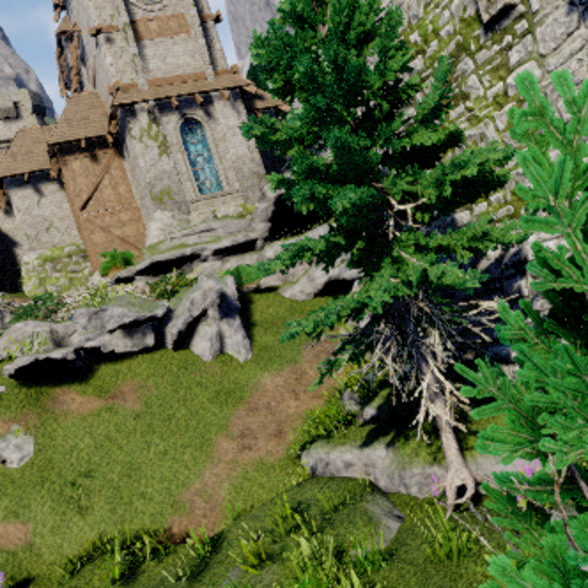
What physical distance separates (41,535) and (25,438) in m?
3.31

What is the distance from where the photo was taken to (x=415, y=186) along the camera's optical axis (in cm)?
962

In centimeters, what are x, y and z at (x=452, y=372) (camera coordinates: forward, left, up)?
(1247, -349, -179)

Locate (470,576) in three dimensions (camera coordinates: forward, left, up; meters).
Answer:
(6.66, -2.17, -3.49)

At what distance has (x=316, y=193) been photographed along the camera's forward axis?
8.69 meters

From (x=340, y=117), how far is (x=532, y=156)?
28.8 feet

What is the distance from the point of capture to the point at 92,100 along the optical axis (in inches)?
1234

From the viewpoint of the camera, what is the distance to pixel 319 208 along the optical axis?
29.2ft

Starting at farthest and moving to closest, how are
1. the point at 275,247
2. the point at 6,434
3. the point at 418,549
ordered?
the point at 275,247
the point at 6,434
the point at 418,549

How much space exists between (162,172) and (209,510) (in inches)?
727

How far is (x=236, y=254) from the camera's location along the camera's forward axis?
2597cm

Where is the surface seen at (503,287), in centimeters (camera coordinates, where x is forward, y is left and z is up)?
(1187, -431, 7)

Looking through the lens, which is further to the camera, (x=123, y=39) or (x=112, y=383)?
(x=123, y=39)

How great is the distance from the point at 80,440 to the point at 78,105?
846 inches

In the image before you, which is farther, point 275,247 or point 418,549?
point 275,247

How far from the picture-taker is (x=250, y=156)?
29228 millimetres

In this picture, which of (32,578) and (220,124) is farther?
(220,124)

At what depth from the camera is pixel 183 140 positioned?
28696 millimetres

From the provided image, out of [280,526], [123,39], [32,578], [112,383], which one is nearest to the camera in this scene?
[280,526]

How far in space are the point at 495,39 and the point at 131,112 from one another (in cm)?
2018

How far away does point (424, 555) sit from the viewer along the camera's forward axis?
7664 mm

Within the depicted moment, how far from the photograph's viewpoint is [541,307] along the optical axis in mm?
11068

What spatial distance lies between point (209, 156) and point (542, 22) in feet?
67.4
